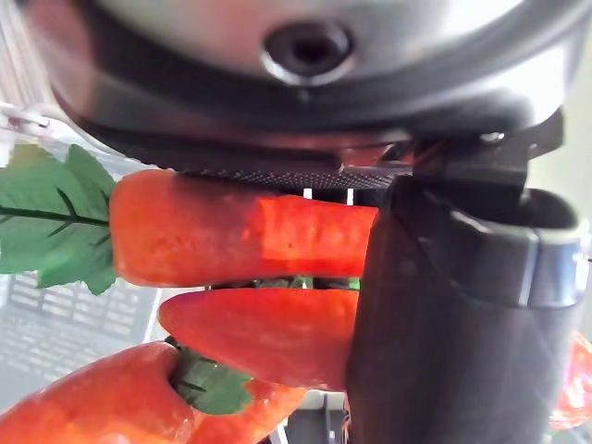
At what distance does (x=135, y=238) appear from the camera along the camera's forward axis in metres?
0.085

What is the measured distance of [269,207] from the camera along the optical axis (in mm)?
91

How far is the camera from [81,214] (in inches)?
3.41

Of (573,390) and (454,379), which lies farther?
(573,390)

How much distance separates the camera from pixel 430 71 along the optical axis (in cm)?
4.0

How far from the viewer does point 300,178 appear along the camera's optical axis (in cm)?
7.5

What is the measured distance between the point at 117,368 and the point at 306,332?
0.074 meters

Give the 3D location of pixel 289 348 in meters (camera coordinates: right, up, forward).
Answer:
(-0.006, -0.033, 0.081)

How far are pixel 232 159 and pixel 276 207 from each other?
3.2 cm

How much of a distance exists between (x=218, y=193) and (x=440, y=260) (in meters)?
0.069

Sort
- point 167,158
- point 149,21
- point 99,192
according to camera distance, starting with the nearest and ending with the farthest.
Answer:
point 149,21, point 167,158, point 99,192

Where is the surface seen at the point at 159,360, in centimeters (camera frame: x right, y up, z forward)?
(-5.6, -4.7, 10.4)

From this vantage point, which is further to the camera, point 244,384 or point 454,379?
point 244,384

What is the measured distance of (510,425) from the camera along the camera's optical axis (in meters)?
0.047

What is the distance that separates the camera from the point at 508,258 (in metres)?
0.043

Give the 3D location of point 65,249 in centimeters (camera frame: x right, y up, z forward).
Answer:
(-7.6, -0.4, 8.5)

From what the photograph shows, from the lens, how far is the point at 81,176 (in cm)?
8.7

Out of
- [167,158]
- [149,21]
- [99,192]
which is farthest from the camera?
[99,192]

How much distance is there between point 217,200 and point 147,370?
2.69 inches

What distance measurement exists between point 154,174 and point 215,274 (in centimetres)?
3.7

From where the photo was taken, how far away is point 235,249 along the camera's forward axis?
88 millimetres

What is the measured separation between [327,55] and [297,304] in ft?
0.218

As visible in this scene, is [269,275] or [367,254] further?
[269,275]
